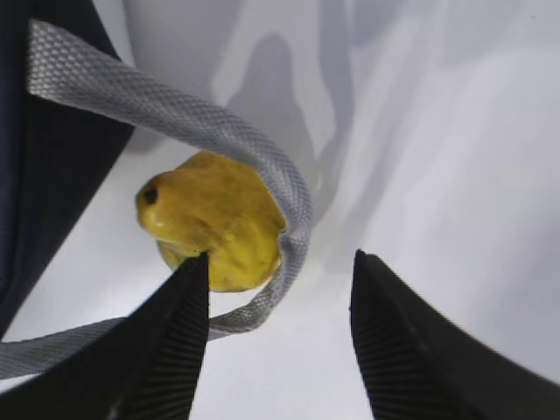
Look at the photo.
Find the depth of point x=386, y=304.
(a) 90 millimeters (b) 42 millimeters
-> a
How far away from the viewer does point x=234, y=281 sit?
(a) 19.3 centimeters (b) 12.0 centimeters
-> a
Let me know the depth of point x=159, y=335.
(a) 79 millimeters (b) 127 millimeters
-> a
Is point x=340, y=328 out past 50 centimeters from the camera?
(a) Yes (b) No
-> b
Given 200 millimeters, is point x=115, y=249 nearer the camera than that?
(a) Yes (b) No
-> b
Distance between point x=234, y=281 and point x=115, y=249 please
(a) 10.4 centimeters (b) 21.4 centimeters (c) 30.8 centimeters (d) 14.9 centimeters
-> d
